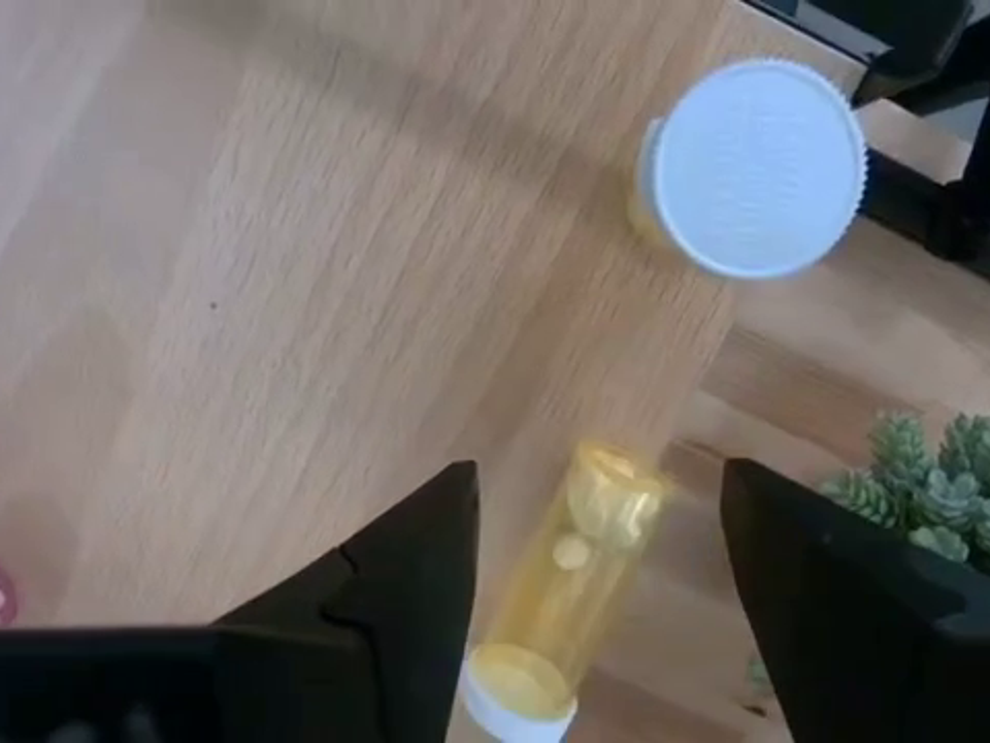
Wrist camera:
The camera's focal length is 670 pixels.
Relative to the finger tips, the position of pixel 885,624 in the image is lower.
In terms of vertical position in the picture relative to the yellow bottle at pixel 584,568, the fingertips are further up.
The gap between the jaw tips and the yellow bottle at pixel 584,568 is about 4.9cm.
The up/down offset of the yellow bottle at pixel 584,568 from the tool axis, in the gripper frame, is 3.9cm down.
